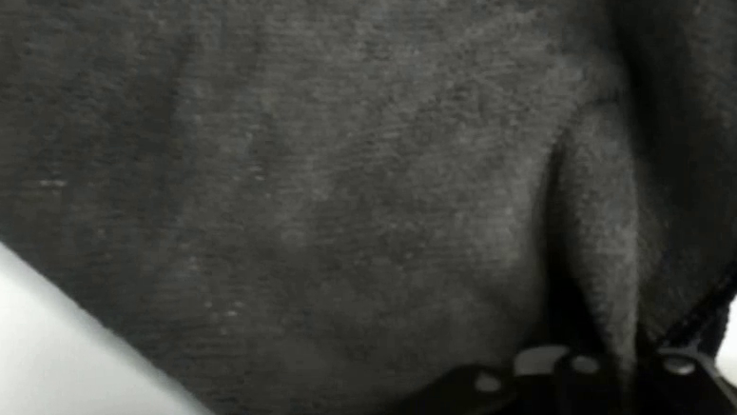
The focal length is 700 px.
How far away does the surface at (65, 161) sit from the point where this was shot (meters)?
Roughly 0.172 m.
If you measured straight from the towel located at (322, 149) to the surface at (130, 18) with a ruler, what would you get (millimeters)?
Roughly 54 mm.
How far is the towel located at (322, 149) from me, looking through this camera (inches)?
Roughly 6.8 in.
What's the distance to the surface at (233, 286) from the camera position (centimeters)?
Roughly 16.7 cm.
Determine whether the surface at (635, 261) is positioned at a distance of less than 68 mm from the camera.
No.
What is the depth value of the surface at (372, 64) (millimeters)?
Roughly 177 mm.
